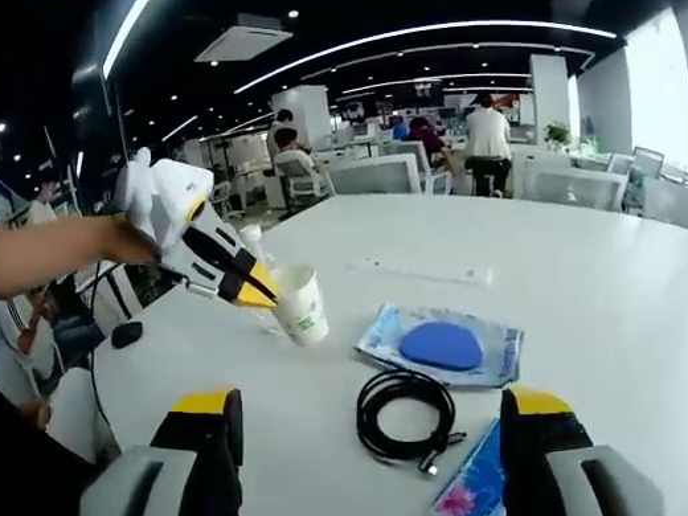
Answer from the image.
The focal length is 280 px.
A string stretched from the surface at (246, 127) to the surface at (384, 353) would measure 244.3 inches.
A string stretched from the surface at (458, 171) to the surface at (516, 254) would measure 89.9 inches.
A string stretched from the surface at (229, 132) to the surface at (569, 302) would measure 253.2 inches.
